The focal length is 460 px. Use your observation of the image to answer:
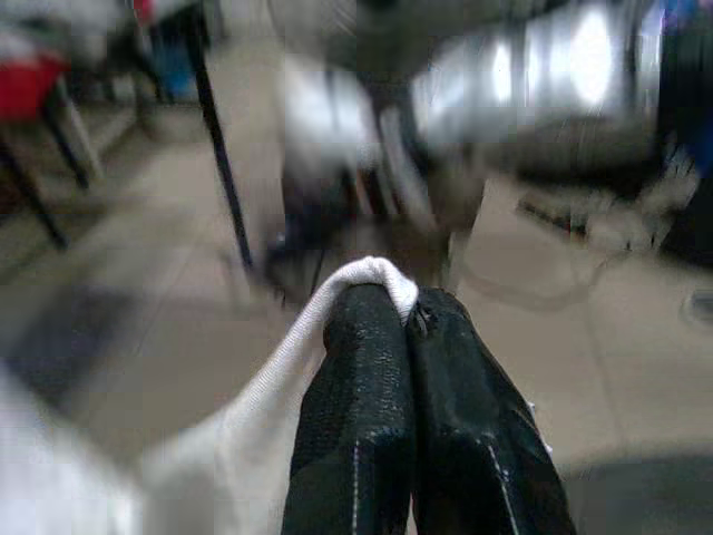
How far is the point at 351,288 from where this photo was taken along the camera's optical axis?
88 mm

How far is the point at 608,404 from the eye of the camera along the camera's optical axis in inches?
36.21

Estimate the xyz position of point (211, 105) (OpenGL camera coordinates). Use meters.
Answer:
(-0.293, 0.307, -0.875)

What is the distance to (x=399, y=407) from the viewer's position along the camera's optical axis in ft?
0.197

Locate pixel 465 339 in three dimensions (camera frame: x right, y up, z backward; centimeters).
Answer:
(1.6, -1.2, -7.1)

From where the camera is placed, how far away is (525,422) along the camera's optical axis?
61 mm

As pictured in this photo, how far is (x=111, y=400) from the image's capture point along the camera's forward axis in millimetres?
906

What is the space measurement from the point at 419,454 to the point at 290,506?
18 millimetres

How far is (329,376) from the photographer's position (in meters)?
0.068

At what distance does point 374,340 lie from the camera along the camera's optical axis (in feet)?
0.229

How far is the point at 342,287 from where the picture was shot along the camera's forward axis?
97 mm

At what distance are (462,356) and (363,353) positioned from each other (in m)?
0.015

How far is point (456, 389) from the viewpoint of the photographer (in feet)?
0.203

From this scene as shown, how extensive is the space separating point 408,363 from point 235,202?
101.2cm

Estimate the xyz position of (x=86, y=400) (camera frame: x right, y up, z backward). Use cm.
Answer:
(-55.5, -27.4, -90.6)
